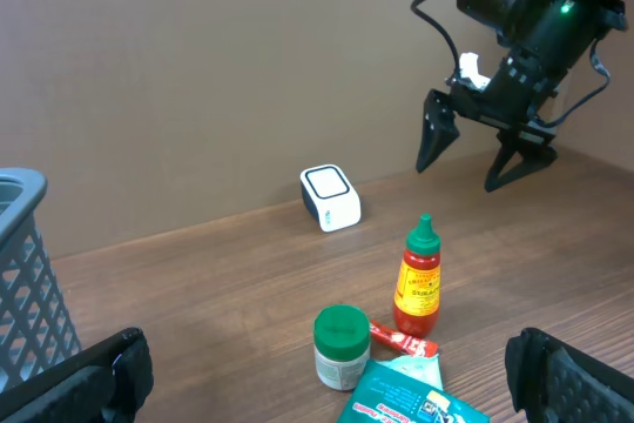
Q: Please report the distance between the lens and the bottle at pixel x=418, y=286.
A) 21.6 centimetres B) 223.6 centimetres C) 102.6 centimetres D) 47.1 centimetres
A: D
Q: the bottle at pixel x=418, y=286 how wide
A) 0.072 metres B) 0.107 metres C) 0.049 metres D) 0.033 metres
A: C
